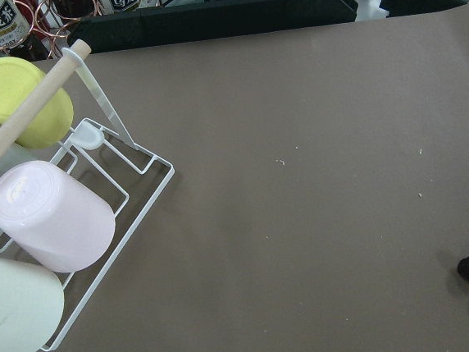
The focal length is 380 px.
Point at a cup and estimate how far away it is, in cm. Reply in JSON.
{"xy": [52, 216], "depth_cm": 27.2}
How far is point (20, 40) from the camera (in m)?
0.512
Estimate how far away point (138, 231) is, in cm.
42.3
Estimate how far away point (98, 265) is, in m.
0.411
